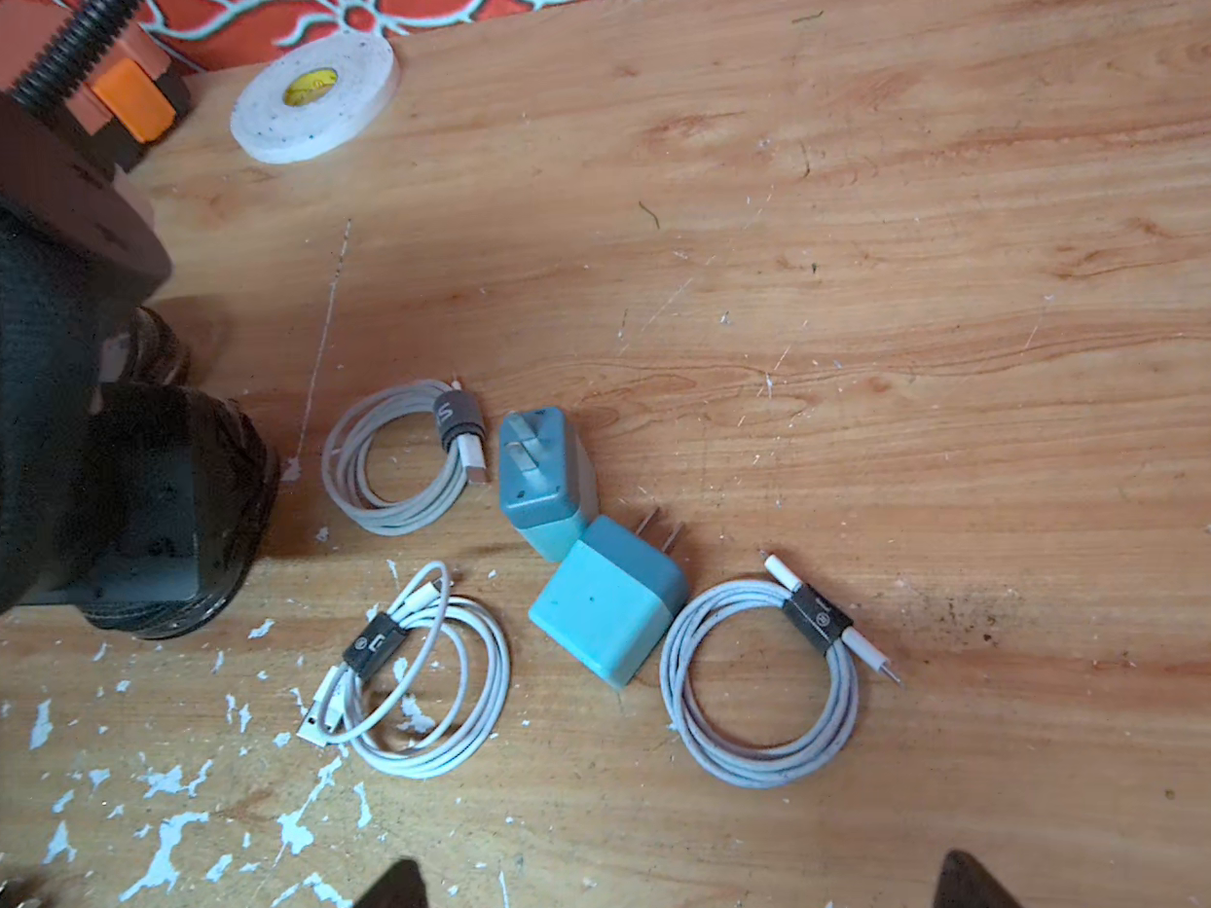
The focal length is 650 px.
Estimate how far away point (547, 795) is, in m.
0.231
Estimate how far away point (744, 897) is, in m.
0.206
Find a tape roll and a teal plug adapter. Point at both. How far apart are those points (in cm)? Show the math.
Tape roll: pixel (319, 92), depth: about 46.7 cm
Teal plug adapter: pixel (611, 599), depth: about 23.0 cm
Offset in the image plane: about 38.9 cm
Depth offset = 46.7 - 23.0 = 23.7 cm
Distance = sqrt(offset in the image plane^2 + depth offset^2) = sqrt(38.9^2 + 23.7^2) = 45.6 cm
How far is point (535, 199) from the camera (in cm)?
38.0
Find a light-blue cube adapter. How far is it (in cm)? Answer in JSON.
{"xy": [546, 474], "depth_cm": 23.6}
